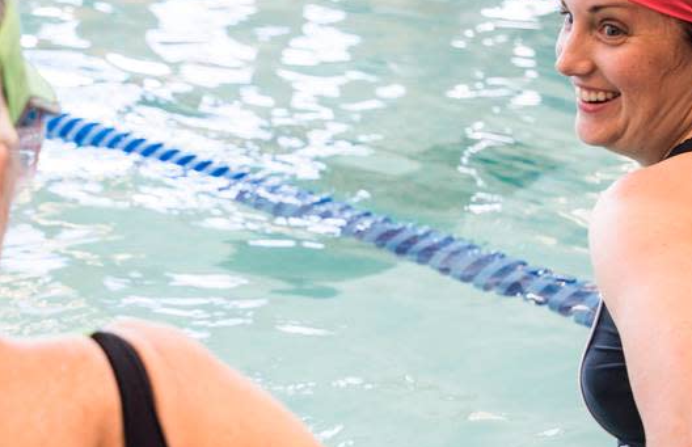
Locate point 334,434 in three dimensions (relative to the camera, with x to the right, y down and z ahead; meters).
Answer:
(-0.03, 0.61, 3.91)

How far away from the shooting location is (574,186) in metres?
5.63

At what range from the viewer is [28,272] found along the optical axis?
4.52m

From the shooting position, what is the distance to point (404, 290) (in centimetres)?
478

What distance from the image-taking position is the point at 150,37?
7.09 meters

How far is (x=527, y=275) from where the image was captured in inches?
190

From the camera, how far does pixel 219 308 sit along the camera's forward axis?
14.8 feet

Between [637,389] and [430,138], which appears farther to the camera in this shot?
[430,138]

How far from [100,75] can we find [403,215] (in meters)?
1.97

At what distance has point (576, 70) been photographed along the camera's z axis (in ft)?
8.16

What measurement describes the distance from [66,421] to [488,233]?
406 centimetres

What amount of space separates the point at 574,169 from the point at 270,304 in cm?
178

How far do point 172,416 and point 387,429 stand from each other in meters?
2.76

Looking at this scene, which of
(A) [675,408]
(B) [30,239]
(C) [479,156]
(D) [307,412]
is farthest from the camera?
(C) [479,156]

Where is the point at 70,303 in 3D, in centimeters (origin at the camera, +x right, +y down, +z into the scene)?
(-90, 26, 437)

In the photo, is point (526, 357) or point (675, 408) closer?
point (675, 408)

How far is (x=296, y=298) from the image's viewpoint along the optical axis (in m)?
4.64

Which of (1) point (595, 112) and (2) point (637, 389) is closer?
(2) point (637, 389)

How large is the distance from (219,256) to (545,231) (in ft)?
4.16

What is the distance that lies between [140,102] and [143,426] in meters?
5.03

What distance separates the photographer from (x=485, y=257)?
16.2 feet

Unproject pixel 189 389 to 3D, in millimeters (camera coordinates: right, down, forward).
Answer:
(-152, 162, 1302)

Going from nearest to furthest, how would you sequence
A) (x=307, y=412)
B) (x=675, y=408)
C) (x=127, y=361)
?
(x=127, y=361), (x=675, y=408), (x=307, y=412)
